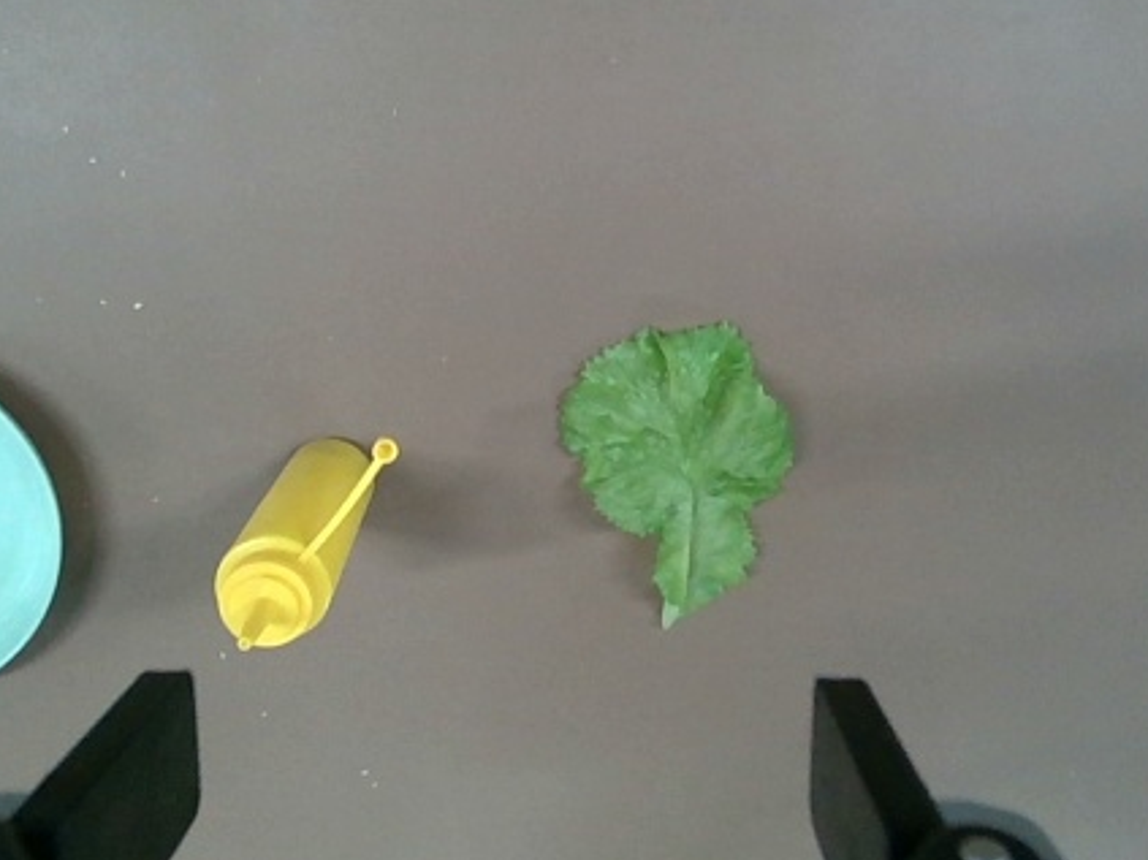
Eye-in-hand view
To help a person at the camera spot the yellow squeeze bottle at x=280, y=573, should I tell them it's left or right of the crinkled green lettuce leaf?
left
If this photo were mirrored horizontally, which would appear on the right, the crinkled green lettuce leaf or the yellow squeeze bottle at x=280, y=573?
the yellow squeeze bottle
